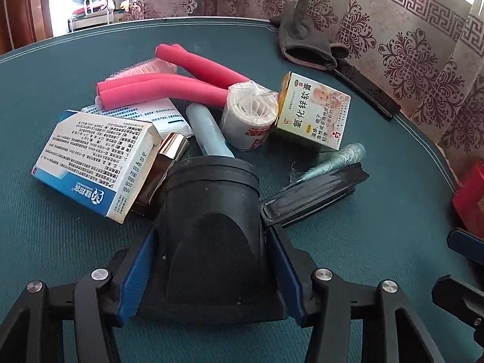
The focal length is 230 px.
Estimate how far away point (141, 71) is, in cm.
19.6
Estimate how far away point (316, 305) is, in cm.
6.3
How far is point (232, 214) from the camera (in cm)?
9.7
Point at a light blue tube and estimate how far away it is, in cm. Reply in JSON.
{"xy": [209, 138], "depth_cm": 16.2}
